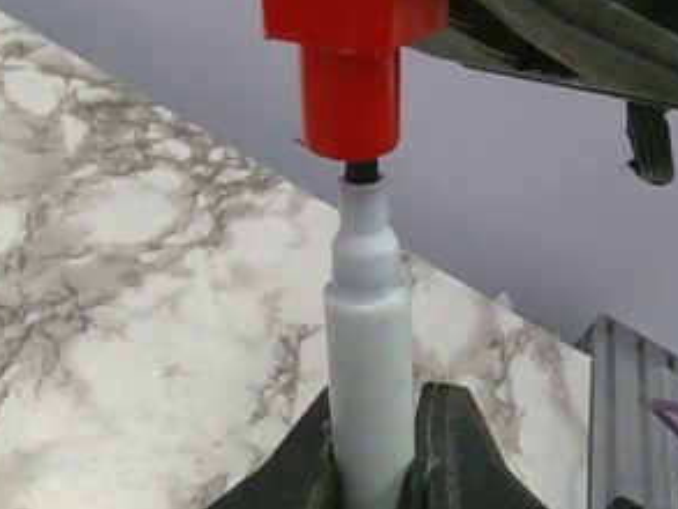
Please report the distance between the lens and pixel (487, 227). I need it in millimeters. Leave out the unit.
775
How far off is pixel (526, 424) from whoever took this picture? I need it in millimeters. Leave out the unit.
640
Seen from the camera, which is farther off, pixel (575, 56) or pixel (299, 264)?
pixel (299, 264)
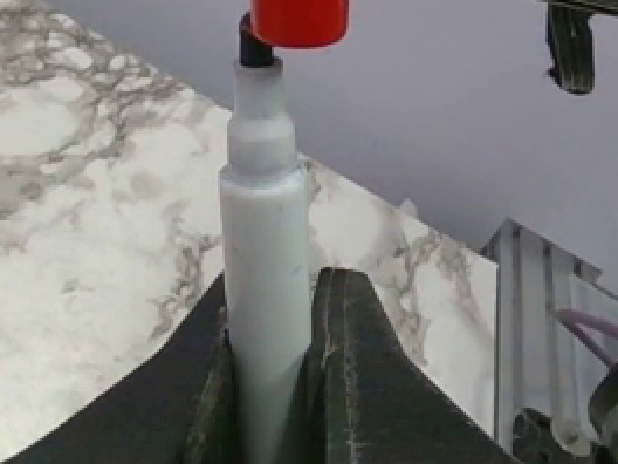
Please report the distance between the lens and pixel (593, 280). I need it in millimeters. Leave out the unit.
815
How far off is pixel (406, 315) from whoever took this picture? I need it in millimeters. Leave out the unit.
658
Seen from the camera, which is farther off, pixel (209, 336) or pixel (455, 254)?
pixel (455, 254)
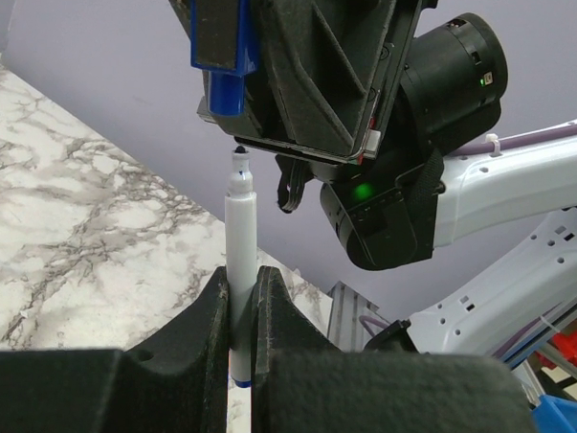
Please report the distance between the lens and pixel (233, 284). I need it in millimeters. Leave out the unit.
119
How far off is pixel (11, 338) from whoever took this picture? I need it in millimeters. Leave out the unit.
335
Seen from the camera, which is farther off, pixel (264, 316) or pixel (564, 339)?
pixel (564, 339)
